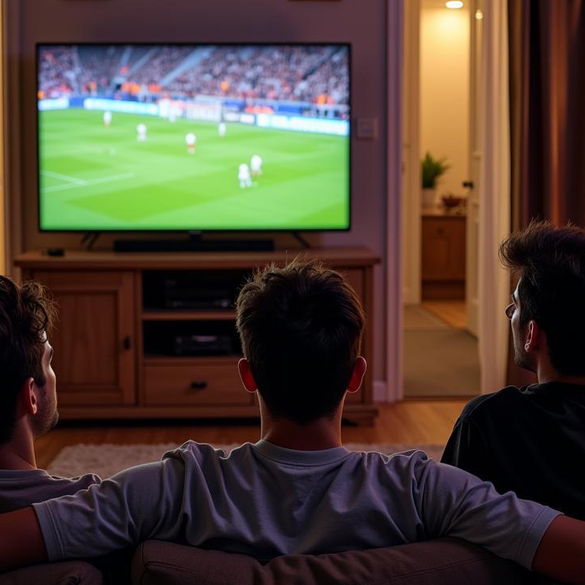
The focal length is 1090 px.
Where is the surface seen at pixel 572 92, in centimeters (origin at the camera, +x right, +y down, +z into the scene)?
(130, -93, 507)

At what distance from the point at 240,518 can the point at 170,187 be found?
3.98 metres

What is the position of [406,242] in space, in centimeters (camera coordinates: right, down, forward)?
(88, -39, 840)

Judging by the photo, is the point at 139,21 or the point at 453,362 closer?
the point at 139,21

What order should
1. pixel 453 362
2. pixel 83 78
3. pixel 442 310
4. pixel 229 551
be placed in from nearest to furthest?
pixel 229 551, pixel 83 78, pixel 453 362, pixel 442 310

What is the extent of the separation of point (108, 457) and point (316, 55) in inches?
80.7

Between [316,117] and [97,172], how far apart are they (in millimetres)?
1045

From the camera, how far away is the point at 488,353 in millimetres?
5281

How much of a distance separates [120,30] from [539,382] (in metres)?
3.98

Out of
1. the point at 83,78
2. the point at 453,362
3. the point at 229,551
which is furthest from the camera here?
the point at 453,362

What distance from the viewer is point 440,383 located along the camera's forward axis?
5.69 m

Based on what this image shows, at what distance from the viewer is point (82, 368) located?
480 centimetres

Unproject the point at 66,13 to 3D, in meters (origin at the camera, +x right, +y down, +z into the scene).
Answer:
(-1.06, -1.31, 5.10)

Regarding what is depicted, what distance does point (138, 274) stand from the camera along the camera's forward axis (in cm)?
477

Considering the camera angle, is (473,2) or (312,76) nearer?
(312,76)

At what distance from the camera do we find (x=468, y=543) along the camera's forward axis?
1.14 meters

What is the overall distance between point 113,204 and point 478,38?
284 centimetres

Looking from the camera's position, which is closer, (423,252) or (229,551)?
(229,551)

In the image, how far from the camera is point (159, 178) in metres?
5.06

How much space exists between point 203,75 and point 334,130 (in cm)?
66

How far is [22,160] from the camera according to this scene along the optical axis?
5.18m

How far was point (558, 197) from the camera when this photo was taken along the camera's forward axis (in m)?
5.06

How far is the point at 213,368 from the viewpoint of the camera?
4.83 m
